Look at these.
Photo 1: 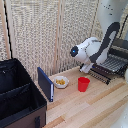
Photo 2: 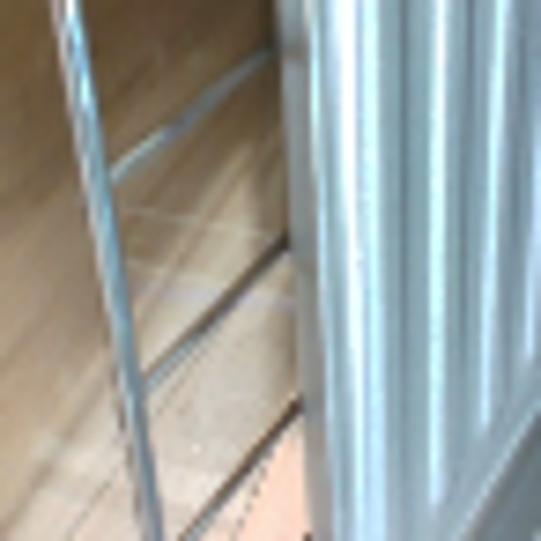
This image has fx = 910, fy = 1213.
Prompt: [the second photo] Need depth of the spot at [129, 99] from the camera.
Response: roughly 211 mm

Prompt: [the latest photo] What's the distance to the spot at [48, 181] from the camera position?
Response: roughly 194 mm

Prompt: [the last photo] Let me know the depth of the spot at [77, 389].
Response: roughly 217 mm

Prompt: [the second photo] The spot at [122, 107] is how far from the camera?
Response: roughly 209 mm

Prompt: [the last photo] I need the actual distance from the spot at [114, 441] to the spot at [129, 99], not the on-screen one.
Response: roughly 66 mm

